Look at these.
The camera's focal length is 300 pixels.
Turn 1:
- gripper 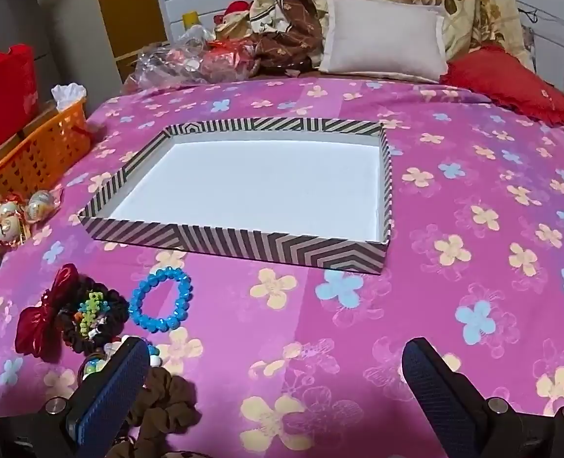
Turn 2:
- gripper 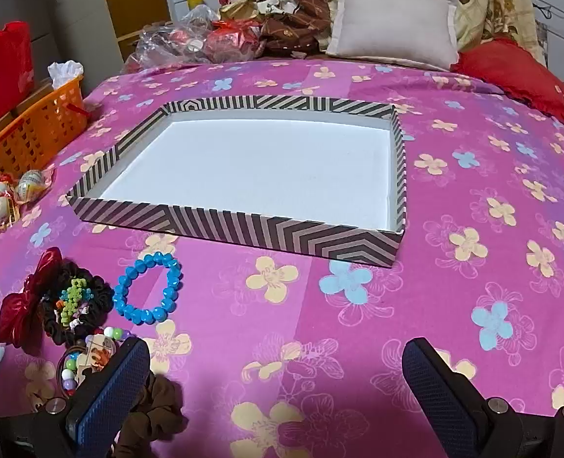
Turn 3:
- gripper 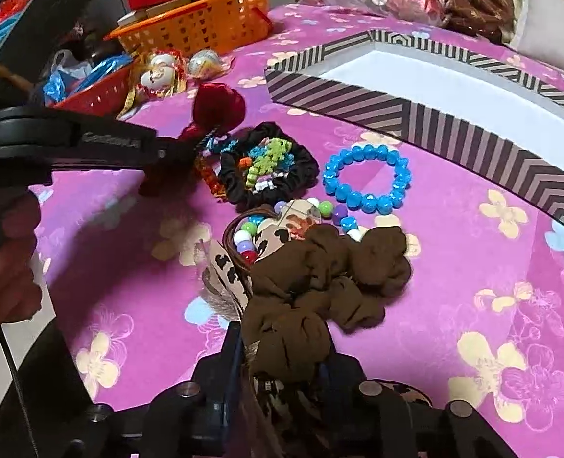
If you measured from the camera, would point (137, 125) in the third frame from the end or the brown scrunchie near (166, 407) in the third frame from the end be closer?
The brown scrunchie near (166, 407) in the third frame from the end.
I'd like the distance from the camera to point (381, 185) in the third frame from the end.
31.2cm.
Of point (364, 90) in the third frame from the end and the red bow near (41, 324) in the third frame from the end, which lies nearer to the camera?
The red bow near (41, 324) in the third frame from the end.
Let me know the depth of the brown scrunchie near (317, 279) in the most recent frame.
11.8cm.
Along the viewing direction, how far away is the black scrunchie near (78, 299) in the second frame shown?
18.9cm.
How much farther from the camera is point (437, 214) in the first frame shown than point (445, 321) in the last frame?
16.1cm.
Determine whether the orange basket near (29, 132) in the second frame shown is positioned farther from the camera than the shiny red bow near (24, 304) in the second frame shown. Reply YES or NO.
YES.
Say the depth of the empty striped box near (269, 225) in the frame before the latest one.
20.9cm.
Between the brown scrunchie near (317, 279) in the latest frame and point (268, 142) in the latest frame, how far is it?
11.5cm.
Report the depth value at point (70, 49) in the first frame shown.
111.9cm.
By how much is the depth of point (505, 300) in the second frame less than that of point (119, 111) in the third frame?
20.3cm.
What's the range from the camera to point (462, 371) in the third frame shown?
10.3cm.
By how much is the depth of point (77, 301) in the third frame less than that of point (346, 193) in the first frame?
15.6cm.
